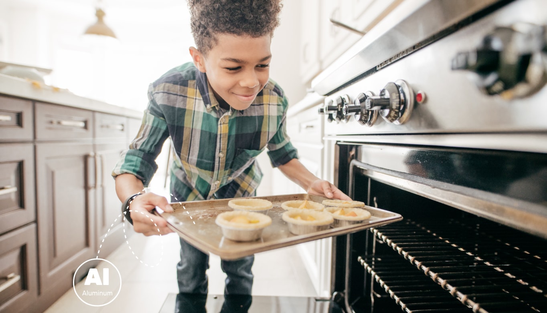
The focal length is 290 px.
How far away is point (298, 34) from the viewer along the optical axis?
9.36ft

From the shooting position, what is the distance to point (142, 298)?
132cm

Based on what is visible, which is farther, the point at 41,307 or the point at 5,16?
the point at 5,16

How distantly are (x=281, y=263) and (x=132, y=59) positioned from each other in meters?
3.49

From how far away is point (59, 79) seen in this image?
13.3 feet

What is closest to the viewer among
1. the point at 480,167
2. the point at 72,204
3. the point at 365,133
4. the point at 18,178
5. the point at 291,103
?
the point at 480,167

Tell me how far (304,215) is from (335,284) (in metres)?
0.40

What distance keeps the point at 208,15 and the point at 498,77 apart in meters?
0.62

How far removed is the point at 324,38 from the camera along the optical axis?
82.9 inches

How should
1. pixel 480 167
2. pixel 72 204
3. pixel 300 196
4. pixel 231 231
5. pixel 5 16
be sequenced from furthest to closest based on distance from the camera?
pixel 5 16 > pixel 72 204 > pixel 300 196 > pixel 231 231 > pixel 480 167

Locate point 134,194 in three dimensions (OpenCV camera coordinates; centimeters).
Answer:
(-32, 9, 68)

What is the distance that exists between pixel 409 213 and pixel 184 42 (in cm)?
381

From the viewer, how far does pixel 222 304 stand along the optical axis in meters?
0.85

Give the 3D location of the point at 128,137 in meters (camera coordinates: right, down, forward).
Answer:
(-1.00, -0.13, 2.02)

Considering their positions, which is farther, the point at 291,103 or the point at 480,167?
the point at 291,103

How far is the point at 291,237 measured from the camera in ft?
1.57

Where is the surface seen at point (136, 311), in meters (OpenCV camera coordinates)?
(-0.56, 0.64, 1.21)

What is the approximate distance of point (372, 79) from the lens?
0.63 metres

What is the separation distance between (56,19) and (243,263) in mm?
5125

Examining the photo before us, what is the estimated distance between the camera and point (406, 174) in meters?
0.54

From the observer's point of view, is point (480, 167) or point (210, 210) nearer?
point (480, 167)

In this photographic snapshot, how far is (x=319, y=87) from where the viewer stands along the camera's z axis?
96cm

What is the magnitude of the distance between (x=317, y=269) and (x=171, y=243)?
119 centimetres
